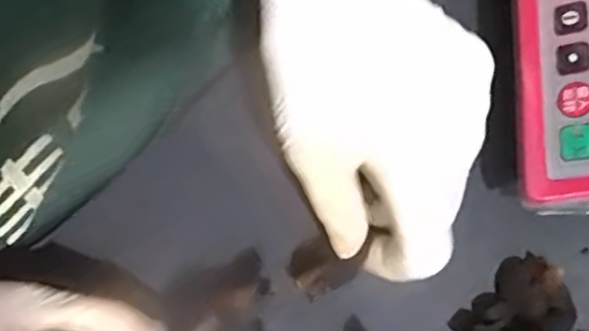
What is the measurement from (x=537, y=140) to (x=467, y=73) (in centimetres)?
4.6

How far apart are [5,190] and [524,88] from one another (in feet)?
0.652

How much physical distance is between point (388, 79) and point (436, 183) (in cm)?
4.2

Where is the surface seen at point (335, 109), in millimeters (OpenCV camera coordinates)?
(15, -19, 246)

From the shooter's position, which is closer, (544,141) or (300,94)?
(300,94)

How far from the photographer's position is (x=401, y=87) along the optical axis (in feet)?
0.826

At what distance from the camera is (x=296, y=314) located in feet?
1.017

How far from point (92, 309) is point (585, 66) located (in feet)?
0.699

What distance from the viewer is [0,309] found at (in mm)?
237

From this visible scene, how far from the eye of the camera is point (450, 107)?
254mm

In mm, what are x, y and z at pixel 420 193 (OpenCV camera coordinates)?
(46, 10, 250)

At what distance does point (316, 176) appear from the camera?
0.256 metres

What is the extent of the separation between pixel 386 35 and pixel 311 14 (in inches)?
1.12

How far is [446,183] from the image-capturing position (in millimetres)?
253

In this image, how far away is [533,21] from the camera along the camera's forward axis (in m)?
0.291

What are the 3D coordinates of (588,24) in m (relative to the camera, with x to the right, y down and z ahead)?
(0.121, -0.058, 0.279)

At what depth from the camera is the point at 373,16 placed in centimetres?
25.1

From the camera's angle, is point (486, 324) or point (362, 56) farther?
point (486, 324)

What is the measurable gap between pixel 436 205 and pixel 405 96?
0.041m

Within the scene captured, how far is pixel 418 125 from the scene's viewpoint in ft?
0.824

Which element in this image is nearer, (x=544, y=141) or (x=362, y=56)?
(x=362, y=56)
